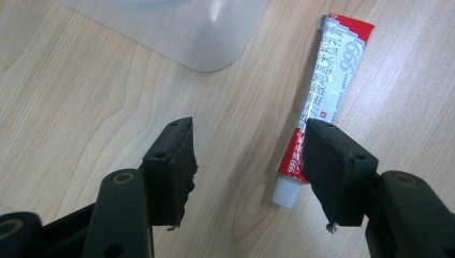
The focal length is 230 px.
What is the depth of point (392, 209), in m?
0.060
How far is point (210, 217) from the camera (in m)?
0.164
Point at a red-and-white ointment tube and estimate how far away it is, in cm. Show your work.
Pixel: (347, 31)
Edges: (272, 198), (349, 17)
Size in the image = √((349 - 272)² + (198 - 17)²) = 197 px
Real size ≈ 12.6 cm
Depth = focal length · real size / size in the image = 230 · 12.6 / 197 = 14.7 cm
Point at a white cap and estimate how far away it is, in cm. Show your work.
Pixel: (288, 186)
Edges: (280, 204), (291, 178)
Size in the image = √((291 - 280)² + (204 - 178)²) = 28 px
Real size ≈ 1.7 cm
Depth = focal length · real size / size in the image = 230 · 1.7 / 28 = 14.0 cm
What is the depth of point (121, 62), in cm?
18.1
